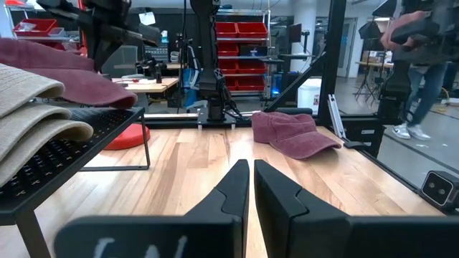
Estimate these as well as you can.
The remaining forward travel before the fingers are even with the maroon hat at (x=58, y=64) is 25.5 centimetres.
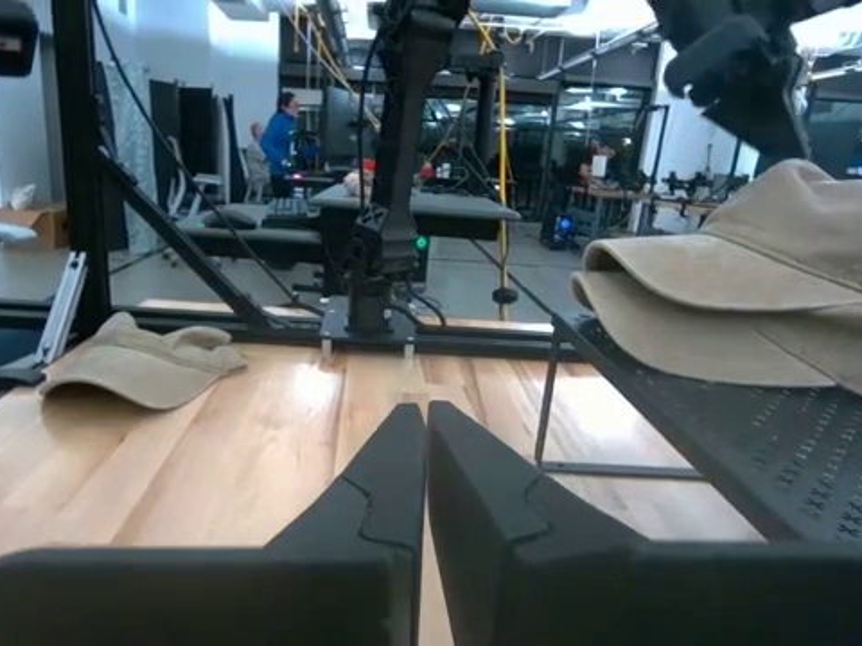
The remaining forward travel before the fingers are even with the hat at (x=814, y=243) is 22.8 centimetres.
